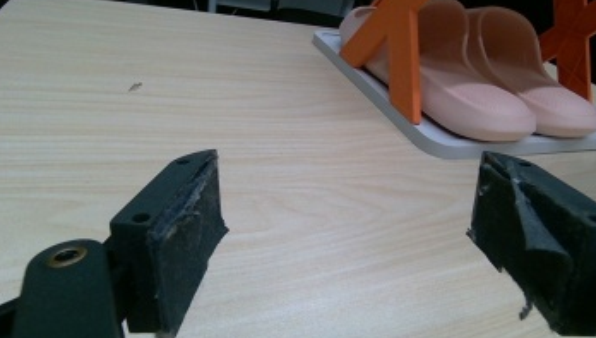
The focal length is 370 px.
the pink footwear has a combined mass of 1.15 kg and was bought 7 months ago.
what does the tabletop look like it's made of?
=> it looks like light wood or a wood-grain laminate.
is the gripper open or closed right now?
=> it's open
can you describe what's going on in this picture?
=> two dark gripper jaws reach in over a pale table with a wood-grain surface. toward the back right, a pair of pink slip-on shoes rests on a light grey base with orange supports. most of the rest of the table is bare, and the background behind it is dark.
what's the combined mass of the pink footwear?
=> 1.15 kg
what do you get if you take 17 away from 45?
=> 28
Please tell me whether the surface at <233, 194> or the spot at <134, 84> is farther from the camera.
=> The spot at <134, 84>.
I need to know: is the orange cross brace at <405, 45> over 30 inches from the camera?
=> No.
